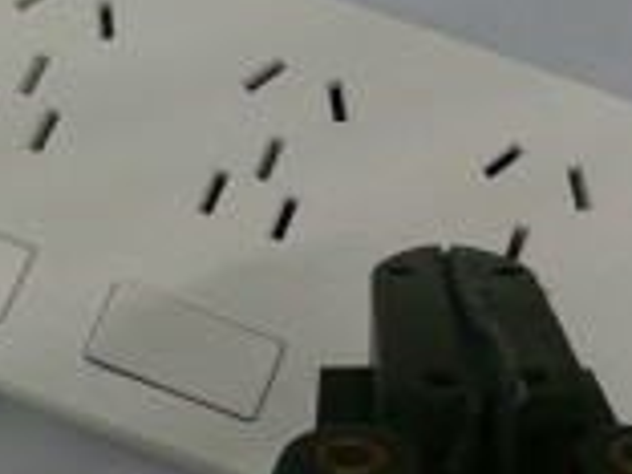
Input: Is distance camera to the surface at (x=38, y=471) smaller than 70 mm?
Output: Nope.
Input: Tell me the distance between the camera and the surface at (x=447, y=386).
Output: 84 mm.
Input: Distance of the surface at (x=447, y=386) relative to the surface at (x=431, y=471)?
Output: 9 mm.
